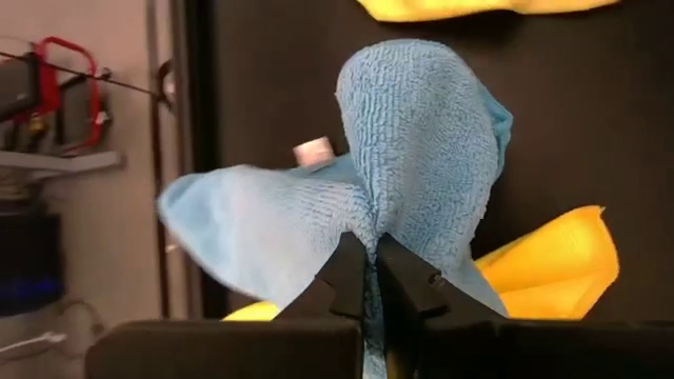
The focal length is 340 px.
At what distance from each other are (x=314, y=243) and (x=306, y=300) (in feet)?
0.18

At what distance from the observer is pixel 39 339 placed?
6.609ft

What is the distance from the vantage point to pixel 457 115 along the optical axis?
4.61 inches

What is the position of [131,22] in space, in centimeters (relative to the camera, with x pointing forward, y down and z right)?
(167.5, -84.7, -103.7)

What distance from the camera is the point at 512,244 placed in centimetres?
17.4

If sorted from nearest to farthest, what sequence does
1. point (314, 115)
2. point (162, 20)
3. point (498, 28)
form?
point (498, 28), point (314, 115), point (162, 20)

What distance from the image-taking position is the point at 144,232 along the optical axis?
1.63 metres

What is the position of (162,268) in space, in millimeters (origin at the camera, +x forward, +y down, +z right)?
(1573, 353, -822)

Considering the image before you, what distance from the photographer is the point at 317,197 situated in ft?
0.39

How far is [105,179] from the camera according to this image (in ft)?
5.82

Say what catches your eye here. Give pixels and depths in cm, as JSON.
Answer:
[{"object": "turquoise towel", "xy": [368, 227], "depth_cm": 9.9}]

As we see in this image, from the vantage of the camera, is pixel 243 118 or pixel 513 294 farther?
pixel 243 118

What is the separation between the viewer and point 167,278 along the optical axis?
155.7 cm

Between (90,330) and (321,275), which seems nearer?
(321,275)

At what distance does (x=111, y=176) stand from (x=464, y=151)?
2050 millimetres

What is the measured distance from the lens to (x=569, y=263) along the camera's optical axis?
163 mm

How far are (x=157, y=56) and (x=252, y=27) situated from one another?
1.61 m

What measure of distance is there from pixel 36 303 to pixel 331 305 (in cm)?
257.3
